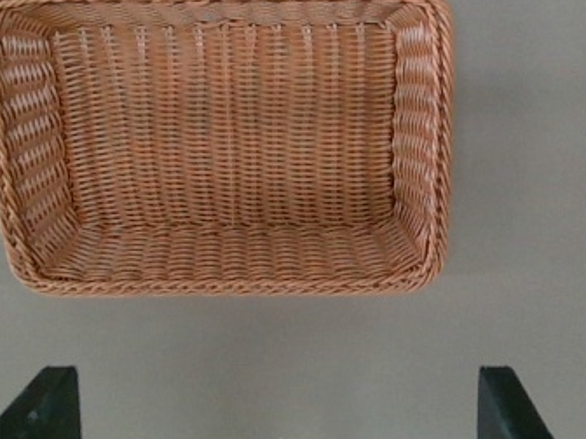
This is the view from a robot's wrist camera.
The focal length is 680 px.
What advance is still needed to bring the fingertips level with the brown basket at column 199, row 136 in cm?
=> 39.9
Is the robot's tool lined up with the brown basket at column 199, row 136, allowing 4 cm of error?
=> no
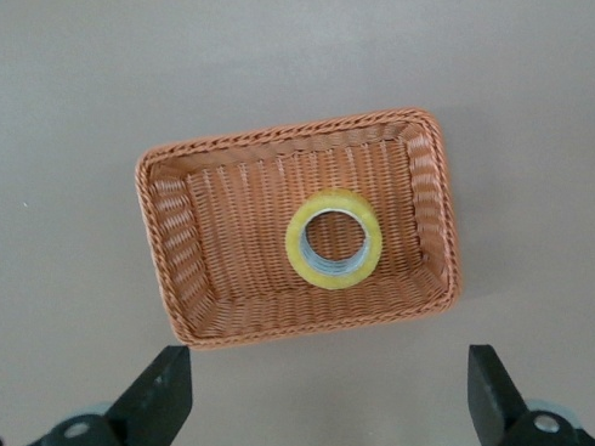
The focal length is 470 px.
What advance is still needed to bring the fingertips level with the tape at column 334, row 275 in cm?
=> 37.5
